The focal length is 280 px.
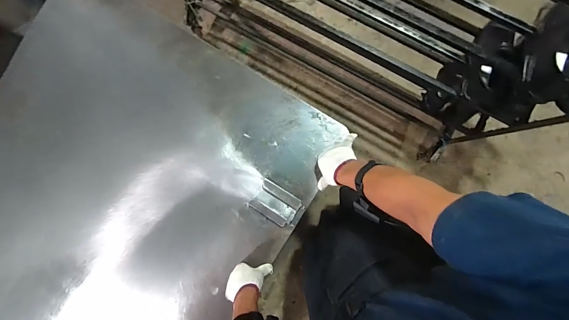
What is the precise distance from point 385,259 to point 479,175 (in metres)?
1.264

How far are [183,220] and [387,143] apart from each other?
42.83 inches

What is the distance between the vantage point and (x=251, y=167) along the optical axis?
30.39 inches

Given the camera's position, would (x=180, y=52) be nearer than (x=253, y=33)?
Yes

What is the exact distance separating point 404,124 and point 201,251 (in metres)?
1.169

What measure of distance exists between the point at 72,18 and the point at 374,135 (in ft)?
4.312

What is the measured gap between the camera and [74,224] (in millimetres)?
1009

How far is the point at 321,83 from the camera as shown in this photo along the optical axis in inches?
58.02

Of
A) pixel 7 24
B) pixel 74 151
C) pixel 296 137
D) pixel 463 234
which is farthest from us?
pixel 7 24

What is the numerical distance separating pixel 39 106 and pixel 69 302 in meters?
0.625

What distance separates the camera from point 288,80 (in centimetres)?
150.0

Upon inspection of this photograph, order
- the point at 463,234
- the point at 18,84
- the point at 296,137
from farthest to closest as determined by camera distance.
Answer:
1. the point at 18,84
2. the point at 296,137
3. the point at 463,234

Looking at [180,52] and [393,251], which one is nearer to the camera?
[393,251]

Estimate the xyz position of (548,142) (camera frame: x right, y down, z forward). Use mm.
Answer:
(1362, -91, 1420)

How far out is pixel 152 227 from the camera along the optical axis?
0.793 meters

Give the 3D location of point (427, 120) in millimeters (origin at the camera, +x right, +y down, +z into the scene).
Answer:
(719, -199, 1386)

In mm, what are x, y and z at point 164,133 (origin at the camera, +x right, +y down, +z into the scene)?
(-485, -107, 1121)

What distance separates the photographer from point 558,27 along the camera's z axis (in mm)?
582

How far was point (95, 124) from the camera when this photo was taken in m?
1.016

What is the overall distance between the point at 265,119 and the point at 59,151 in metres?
0.760

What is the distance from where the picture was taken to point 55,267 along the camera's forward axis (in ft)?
2.580

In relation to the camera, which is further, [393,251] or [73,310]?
[73,310]

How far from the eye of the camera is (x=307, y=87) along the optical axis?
148.1 centimetres
